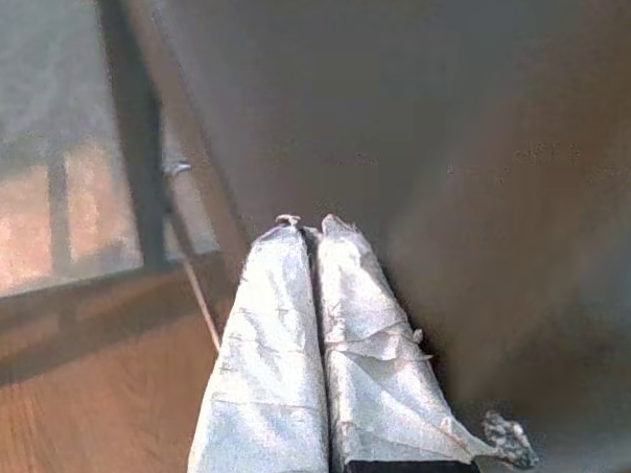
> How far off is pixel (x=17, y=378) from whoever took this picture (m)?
0.758 m or so.
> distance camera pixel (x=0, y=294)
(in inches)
Depth: 31.6 in.
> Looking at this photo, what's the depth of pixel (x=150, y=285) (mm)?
The camera is 839 mm from pixel (x=150, y=285).
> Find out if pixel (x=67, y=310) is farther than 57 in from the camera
no
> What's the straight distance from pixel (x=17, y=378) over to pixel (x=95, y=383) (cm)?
Close to 9.3 cm.
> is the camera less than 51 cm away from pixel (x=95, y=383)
no
